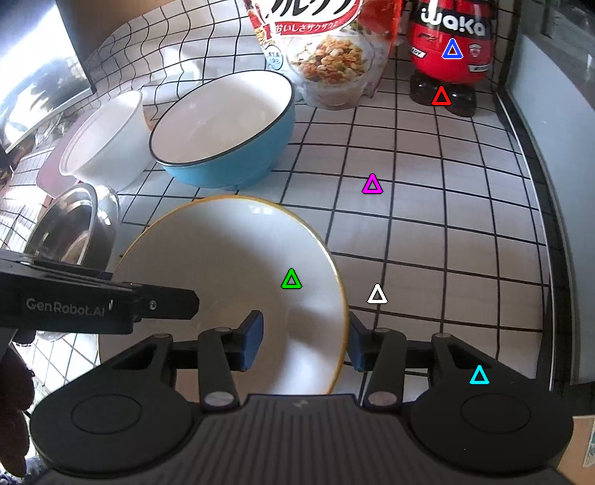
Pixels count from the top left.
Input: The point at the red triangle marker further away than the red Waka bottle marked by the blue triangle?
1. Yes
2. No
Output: 1
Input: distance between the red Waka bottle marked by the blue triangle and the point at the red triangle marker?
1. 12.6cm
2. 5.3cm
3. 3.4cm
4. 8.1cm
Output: 4
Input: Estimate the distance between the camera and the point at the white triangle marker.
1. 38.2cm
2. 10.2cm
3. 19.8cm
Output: 3
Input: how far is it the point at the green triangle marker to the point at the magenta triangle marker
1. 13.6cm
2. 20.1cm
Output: 1
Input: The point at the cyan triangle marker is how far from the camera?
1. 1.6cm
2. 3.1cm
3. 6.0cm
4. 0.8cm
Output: 3
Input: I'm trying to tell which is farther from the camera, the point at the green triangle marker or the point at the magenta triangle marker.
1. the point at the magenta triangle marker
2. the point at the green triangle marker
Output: 1
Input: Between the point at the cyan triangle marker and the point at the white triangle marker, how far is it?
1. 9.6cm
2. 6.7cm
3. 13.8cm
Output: 3
